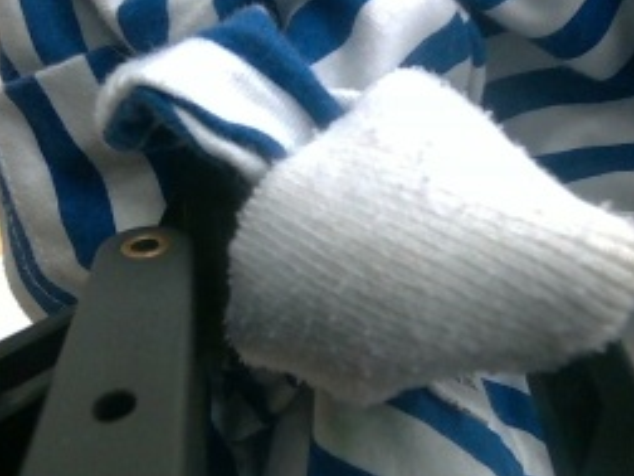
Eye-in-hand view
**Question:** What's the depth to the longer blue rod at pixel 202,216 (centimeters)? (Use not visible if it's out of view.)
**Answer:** not visible

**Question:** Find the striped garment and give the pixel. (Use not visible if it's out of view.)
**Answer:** 431,280

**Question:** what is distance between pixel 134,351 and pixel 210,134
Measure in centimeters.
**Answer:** 3.0 centimeters

